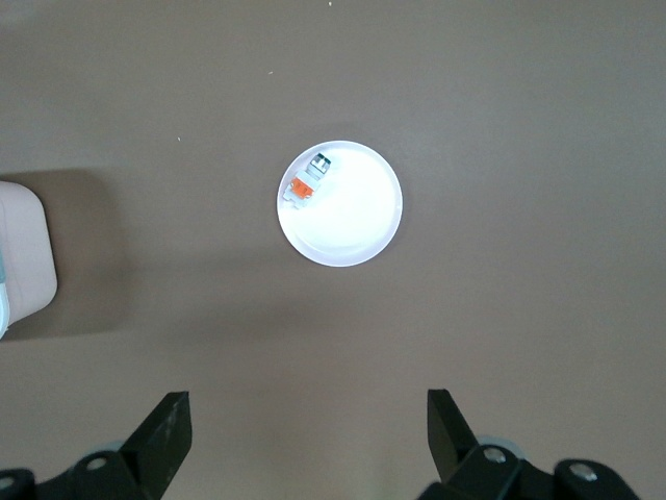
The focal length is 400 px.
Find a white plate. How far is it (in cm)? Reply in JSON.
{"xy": [348, 223], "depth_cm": 60.8}
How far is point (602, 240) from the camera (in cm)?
61.3
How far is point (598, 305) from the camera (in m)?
0.627
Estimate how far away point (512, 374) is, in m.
0.643
